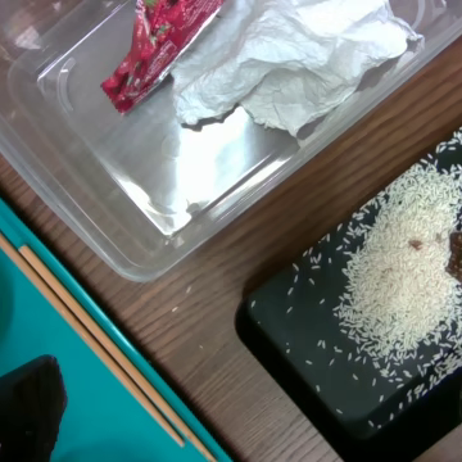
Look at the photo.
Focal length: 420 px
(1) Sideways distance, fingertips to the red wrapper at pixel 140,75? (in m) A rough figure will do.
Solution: left 0.09 m
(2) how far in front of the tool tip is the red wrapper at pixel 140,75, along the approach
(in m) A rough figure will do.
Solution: 0.24 m
